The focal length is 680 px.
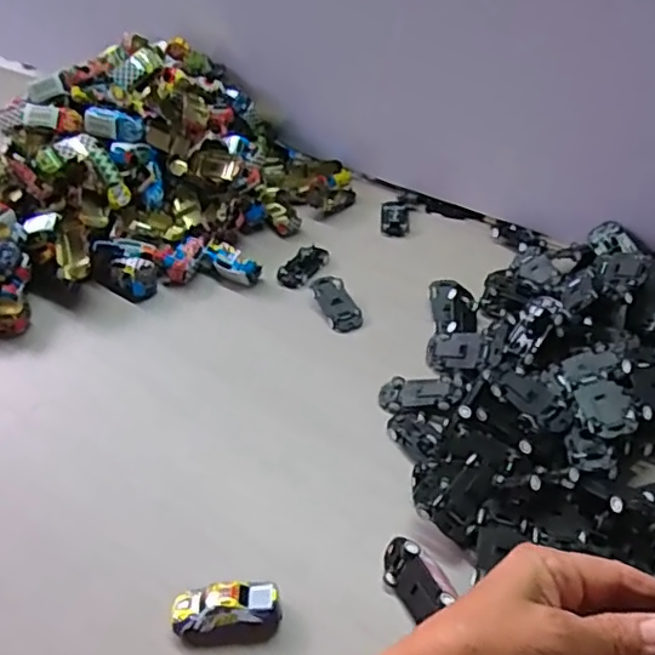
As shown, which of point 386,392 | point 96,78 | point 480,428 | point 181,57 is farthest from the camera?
point 181,57

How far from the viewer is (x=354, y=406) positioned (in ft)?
1.673

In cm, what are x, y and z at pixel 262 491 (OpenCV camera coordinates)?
(-4.3, 10.8, 44.8)

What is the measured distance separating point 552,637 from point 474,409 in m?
0.196

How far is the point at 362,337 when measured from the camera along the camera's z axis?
0.581 metres

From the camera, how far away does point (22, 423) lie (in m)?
0.508

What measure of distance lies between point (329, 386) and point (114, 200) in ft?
0.971

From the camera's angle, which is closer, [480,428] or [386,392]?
[480,428]

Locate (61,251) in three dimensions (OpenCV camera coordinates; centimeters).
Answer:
(-24.1, -6.9, 61.8)

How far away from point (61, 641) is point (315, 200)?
0.491 metres

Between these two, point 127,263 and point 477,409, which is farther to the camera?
point 127,263

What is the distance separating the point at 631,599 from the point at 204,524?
24.3cm

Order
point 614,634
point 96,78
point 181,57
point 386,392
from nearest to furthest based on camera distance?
point 614,634 < point 386,392 < point 96,78 < point 181,57

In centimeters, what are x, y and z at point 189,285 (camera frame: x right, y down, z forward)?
(-13.1, -4.0, 64.8)

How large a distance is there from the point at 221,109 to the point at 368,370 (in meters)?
0.391

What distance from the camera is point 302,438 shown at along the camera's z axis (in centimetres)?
48.2

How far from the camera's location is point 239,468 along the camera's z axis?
0.456m

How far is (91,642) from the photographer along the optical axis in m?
0.373

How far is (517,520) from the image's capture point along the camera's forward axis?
41.7 cm

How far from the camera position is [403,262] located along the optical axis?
667 mm

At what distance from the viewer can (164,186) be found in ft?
2.334

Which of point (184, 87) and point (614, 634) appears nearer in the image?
point (614, 634)

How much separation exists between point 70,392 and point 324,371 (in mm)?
196
